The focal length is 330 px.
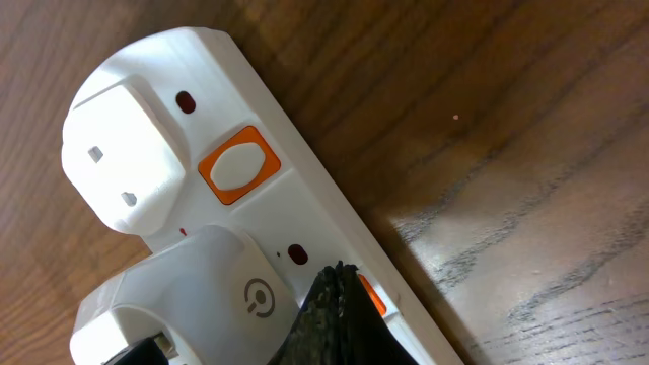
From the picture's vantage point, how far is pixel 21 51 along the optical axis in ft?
0.472

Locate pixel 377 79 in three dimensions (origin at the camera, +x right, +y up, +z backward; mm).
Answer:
(17, 30, -97)

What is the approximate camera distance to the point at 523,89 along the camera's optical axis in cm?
8.5

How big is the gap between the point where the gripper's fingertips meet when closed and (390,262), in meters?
0.031

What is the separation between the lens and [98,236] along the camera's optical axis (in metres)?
0.168

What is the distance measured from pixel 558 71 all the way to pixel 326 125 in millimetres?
64

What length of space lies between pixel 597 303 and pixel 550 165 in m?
0.044

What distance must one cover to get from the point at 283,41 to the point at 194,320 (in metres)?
0.082

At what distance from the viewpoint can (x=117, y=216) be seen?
11.0 centimetres

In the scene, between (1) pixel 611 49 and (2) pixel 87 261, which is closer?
(1) pixel 611 49

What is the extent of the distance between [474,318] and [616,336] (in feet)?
0.125

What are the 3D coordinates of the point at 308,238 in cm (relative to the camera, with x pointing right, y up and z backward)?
(-0.4, -1.7, -9.7)

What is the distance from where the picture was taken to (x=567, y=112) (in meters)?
0.084

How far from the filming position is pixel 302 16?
9.8 centimetres

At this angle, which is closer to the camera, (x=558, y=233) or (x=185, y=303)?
(x=185, y=303)

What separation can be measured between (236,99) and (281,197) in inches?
1.19

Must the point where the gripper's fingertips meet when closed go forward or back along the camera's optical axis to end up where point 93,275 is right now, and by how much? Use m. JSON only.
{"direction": "forward", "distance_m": 0.085}

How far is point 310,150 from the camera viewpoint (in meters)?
0.107

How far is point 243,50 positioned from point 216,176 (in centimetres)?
4.4

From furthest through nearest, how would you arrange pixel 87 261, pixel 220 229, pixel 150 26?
pixel 87 261 > pixel 150 26 > pixel 220 229

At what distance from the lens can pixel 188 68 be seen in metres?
0.091

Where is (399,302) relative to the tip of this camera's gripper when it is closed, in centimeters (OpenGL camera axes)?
(2.4, -0.3, -0.8)

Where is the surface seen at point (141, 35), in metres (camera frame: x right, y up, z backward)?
(-0.066, 0.053, -0.120)

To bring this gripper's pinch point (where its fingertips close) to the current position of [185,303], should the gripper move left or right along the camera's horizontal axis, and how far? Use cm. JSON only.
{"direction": "left", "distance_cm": 3.0}

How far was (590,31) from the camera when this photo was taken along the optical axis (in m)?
0.077

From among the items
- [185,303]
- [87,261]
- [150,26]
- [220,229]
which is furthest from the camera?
[87,261]

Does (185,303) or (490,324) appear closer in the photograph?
(185,303)
